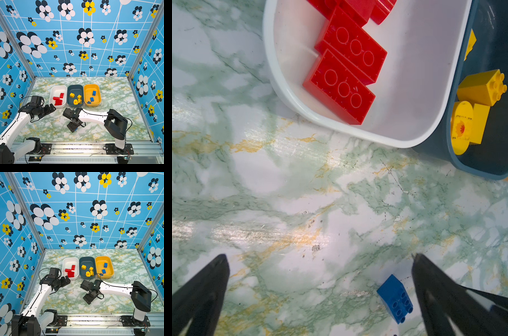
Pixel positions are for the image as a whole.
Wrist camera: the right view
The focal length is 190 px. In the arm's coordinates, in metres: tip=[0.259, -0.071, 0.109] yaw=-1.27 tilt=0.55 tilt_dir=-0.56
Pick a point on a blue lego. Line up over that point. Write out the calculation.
Blue lego: pixel (395, 302)
Where the gripper would land: (273, 199)
Gap right in the image ≈ 0.148 m
Gap up in the image ≈ -0.147 m
Image right, in the arm's axes = (cos(yaw), sin(yaw)) = (cos(-1.27), sin(-1.27)) = (0.296, -0.955)
Image up, in the arm's axes = (-sin(yaw), cos(yaw)) = (0.955, 0.296)
Move = gap right × image right + gap up × image up = 0.148 × (0.296, -0.955) + (-0.147) × (0.955, 0.296) = (-0.097, -0.185) m
Target = tip + move = (0.259, -0.071) + (-0.097, -0.185) = (0.162, -0.256) m
Distance to move = √((-0.097)² + (-0.185)²) = 0.209 m
Lined up before the move (within 0.02 m)? 0.209 ≥ 0.02, so no
